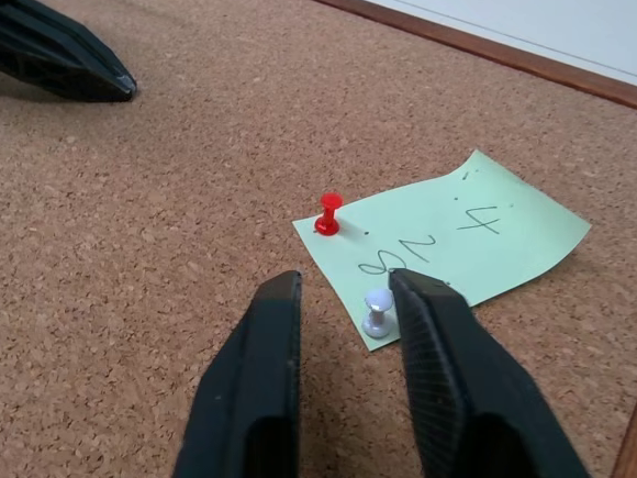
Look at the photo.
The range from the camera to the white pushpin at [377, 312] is 11.0 centimetres.
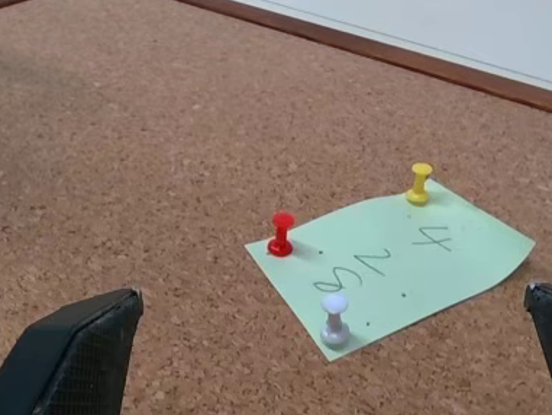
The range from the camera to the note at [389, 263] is 17.1 centimetres.
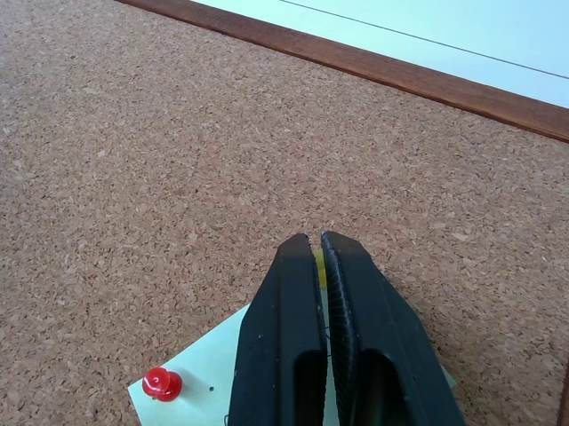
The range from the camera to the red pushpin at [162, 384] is 8.7 centimetres.
